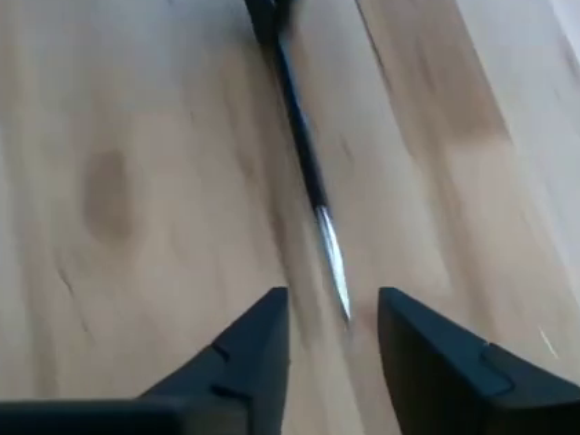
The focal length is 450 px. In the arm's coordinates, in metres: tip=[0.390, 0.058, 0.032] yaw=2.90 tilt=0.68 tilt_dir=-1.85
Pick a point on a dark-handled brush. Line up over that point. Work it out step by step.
Dark-handled brush: at (266, 4)
Spot straight below the gripper: (325, 321)
Offset right in the image ≈ -0.022 m
Offset up in the image ≈ 0.116 m
Image right, in the arm's axes = (cos(yaw), sin(yaw)) = (cos(2.90), sin(2.90)) = (-0.971, 0.239)
Image up, in the arm's axes = (-sin(yaw), cos(yaw)) = (-0.239, -0.971)
Move = offset right * image right + offset up * image up = -0.022 * (-0.971, 0.239) + 0.116 * (-0.239, -0.971) = (-0.006, -0.118) m
Target = tip + move = (0.390, 0.058) + (-0.006, -0.118) = (0.384, -0.060) m
Distance to move = sqrt((-0.006)^2 + (-0.118)^2) = 0.118 m
Already lined up (within 0.02 m)? 0.118 >= 0.02, so no
